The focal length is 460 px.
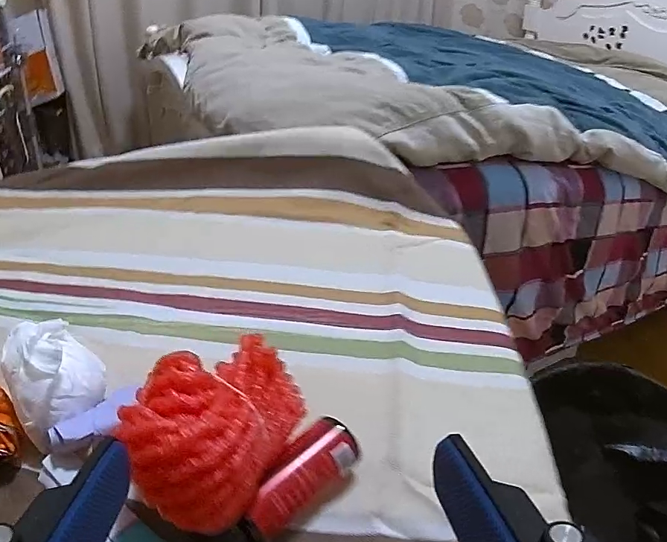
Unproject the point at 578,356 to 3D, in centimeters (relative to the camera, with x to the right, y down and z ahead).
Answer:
(68.7, 21.7, 113.5)

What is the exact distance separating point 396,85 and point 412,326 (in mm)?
328

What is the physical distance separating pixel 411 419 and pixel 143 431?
117 millimetres

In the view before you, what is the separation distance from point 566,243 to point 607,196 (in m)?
0.115

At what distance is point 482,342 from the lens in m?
0.236

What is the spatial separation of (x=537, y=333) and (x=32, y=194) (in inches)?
28.06

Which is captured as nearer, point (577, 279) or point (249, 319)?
point (249, 319)

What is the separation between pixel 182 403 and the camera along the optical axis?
12.3 centimetres

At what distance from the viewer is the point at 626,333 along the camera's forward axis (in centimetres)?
123.3

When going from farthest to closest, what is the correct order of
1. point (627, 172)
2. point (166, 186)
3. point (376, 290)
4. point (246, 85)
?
1. point (627, 172)
2. point (246, 85)
3. point (166, 186)
4. point (376, 290)

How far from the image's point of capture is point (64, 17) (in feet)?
4.479

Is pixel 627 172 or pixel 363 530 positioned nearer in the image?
pixel 363 530

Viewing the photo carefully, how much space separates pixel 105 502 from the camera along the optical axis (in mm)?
77

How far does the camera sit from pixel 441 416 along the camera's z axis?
19.3 cm

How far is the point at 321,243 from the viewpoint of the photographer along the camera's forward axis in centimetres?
29.8

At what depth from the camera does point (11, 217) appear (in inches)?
12.20

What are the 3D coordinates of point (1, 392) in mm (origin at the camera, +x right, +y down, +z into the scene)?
(-136, 47, 148)
